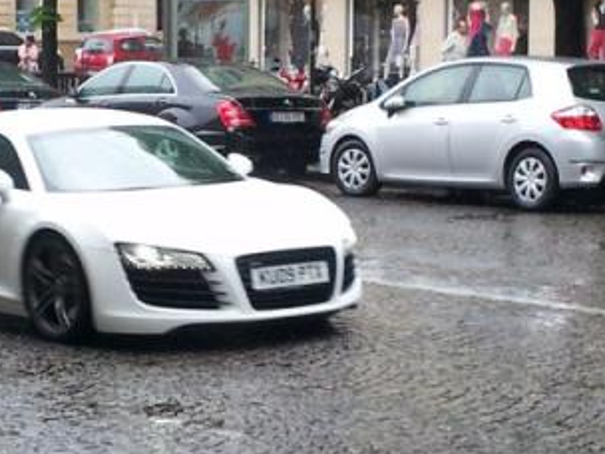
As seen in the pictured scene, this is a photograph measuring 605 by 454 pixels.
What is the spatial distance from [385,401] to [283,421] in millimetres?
674

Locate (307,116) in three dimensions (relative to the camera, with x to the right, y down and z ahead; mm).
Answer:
(58, -1310, 23184)

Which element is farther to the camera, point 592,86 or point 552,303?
point 592,86

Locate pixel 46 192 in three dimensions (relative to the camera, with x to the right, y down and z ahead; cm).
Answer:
(-144, -20, 1095)

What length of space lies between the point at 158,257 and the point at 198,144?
1.86 m

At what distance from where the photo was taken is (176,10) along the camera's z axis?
29.9 m

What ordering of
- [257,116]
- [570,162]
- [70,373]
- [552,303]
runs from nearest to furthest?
[70,373] → [552,303] → [570,162] → [257,116]

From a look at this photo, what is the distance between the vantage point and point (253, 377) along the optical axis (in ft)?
31.9

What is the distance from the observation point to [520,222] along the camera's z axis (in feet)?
58.9

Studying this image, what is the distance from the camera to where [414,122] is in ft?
66.2

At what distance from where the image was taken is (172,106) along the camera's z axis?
22.4 metres

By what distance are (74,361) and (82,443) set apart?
6.79 feet

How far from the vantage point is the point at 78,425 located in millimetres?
8544

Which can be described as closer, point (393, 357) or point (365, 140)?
point (393, 357)

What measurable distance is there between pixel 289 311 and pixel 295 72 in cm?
2447

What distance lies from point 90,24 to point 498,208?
157 ft

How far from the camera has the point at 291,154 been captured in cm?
2298

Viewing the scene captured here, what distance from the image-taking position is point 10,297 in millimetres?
11047

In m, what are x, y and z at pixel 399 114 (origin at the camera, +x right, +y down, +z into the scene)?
(1.00, -1.17, 20.44)

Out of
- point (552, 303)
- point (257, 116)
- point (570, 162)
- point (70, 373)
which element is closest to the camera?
point (70, 373)

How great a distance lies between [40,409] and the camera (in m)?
8.92

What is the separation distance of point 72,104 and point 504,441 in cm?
1503

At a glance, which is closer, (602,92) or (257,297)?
(257,297)
